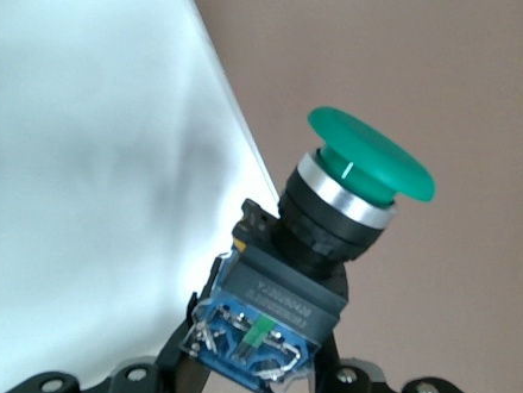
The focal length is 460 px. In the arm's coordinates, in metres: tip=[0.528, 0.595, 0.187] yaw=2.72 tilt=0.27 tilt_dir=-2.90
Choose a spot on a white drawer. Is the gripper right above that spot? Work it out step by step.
White drawer: at (49, 148)
Spot straight below the gripper: (260, 341)
Gap right in the picture ~ -0.114 m
Gap up in the picture ~ 0.085 m
Picture right, in the arm's axes = (cos(yaw), sin(yaw)) = (cos(2.72), sin(2.72)) = (-0.912, 0.409)
Picture up, in the arm's axes = (-sin(yaw), cos(yaw)) = (-0.409, -0.912)
Move = gap right * picture right + gap up * picture up = -0.114 * (-0.912, 0.409) + 0.085 * (-0.409, -0.912) = (0.069, -0.124) m
Goal = tip + move = (0.528, 0.595) + (0.069, -0.124) = (0.597, 0.471) m
Distance to move = sqrt(0.069**2 + (-0.124)**2) = 0.142 m
Lined up (within 0.02 m)? 0.142 >= 0.02, so no
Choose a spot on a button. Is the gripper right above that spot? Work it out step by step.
Button: at (366, 166)
Spot straight below the gripper: (260, 341)
Gap right in the picture ~ 0.017 m
Gap up in the picture ~ 0.058 m
Picture right, in the arm's axes = (cos(yaw), sin(yaw)) = (cos(2.72), sin(2.72)) = (-0.912, 0.409)
Picture up, in the arm's axes = (-sin(yaw), cos(yaw)) = (-0.409, -0.912)
Move = gap right * picture right + gap up * picture up = 0.017 * (-0.912, 0.409) + 0.058 * (-0.409, -0.912) = (-0.039, -0.046) m
Goal = tip + move = (0.528, 0.595) + (-0.039, -0.046) = (0.489, 0.549) m
Distance to move = sqrt((-0.039)**2 + (-0.046)**2) = 0.060 m
Lined up (within 0.02 m)? 0.060 >= 0.02, so no
